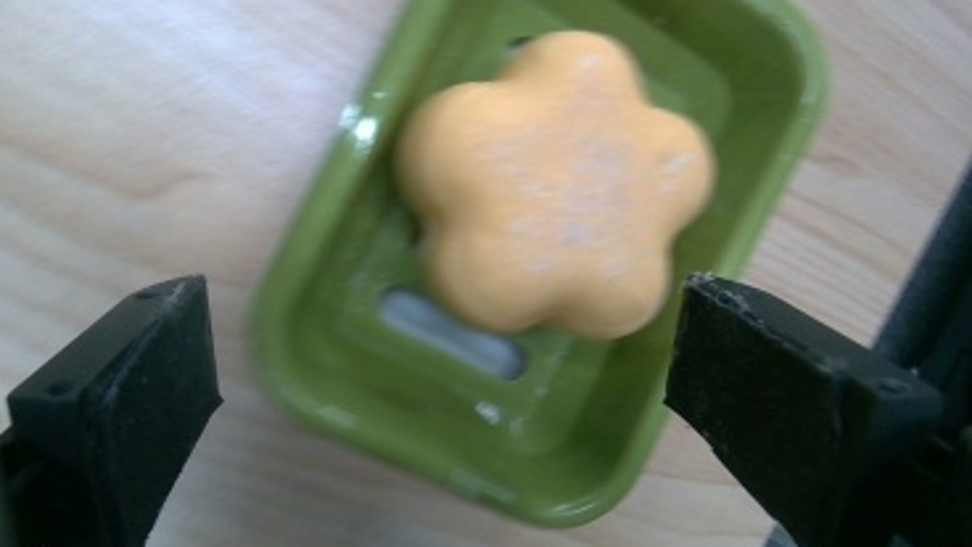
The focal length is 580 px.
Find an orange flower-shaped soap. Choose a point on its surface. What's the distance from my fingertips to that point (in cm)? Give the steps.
Where the fingertips would meet: at (456, 321), depth ≈ 11.2 cm
Orange flower-shaped soap: at (558, 186), depth ≈ 11.1 cm
Ahead = object depth − fingertip depth = 11.1 − 11.2 = -0.1 cm
Right of the fingertips ≈ 2.0 cm
Down from the fingertips ≈ -2.6 cm
Distance = √(ahead² + right² + down²) = √((-0.1)² + 2.0² + (-2.6)²) = 3.3 cm
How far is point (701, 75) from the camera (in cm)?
14.7
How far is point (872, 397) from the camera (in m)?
0.062
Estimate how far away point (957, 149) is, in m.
0.180
